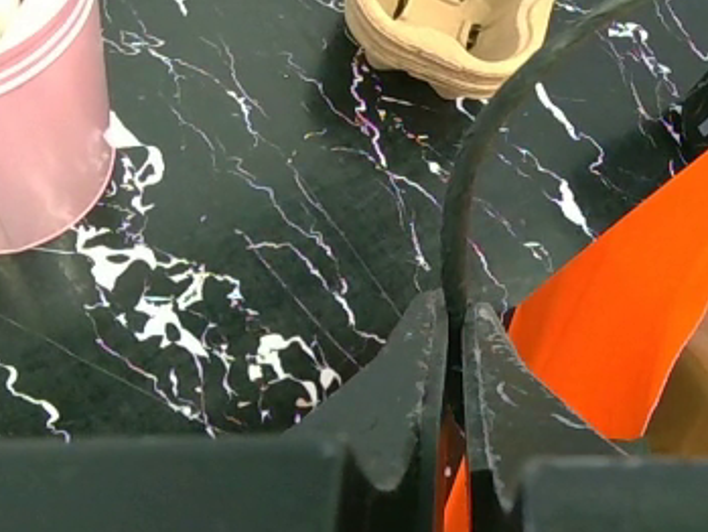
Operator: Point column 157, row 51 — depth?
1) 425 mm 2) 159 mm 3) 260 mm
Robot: 1
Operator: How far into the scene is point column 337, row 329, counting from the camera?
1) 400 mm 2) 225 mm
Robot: 1
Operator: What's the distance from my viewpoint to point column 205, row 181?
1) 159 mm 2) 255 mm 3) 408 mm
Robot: 3
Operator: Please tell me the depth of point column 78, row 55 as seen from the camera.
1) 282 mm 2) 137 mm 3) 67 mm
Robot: 1
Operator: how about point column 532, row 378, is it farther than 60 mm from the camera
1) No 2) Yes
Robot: 2
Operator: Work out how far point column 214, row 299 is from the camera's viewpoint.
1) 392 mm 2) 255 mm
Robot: 1
